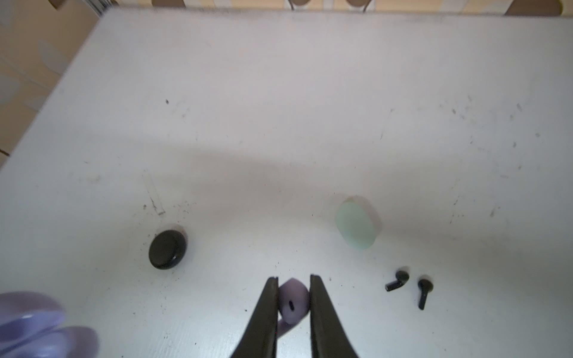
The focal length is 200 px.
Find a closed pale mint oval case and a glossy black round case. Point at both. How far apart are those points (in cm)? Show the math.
Closed pale mint oval case: pixel (357, 224), depth: about 26.1 cm
Glossy black round case: pixel (167, 249), depth: about 27.4 cm
Difference in the image plane: about 25.7 cm
Depth difference = 27.4 - 26.1 = 1.3 cm
Distance = sqrt(difference in the image plane^2 + depth difference^2) = sqrt(25.7^2 + 1.3^2) = 25.7 cm
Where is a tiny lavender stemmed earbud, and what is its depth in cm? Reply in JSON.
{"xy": [292, 302], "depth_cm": 7.6}
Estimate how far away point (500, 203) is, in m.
0.27
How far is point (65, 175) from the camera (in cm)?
35.2
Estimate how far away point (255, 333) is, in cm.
6.2
